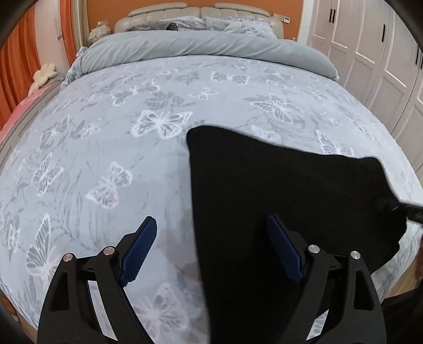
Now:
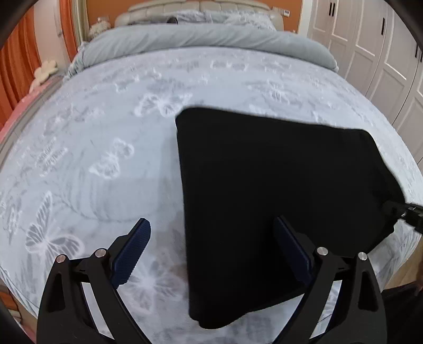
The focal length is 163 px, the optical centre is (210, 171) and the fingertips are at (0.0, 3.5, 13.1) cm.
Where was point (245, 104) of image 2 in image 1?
[247, 124]
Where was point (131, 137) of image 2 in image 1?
[128, 162]
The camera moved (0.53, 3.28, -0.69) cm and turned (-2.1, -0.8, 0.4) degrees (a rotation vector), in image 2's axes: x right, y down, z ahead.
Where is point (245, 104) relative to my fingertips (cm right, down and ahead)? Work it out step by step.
Match in image 1: (247, 124)
Lens distortion: too large to triangulate
Estimated depth ≈ 29.6 cm
Right of the camera ≈ 6.9 cm
Down from the camera ≈ -13.3 cm
Offset = (right, down, depth) - fingertips = (6.9, -13.3, 29.6) - (0.0, 3.5, 13.1) = (6.9, -16.8, 16.5) cm
If I closed now, would that point be between the fingertips? no
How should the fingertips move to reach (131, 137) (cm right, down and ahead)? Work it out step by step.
Match in image 1: (128, 162)
Lens distortion: too large to triangulate
Estimated depth ≈ 23.6 cm
Right of the camera ≈ -12.8 cm
Down from the camera ≈ -5.5 cm
Offset = (right, down, depth) - fingertips = (-12.8, -5.5, 23.6) - (0.0, 3.5, 13.1) = (-12.8, -9.0, 10.5) cm
If I closed now, would that point be between the fingertips? no
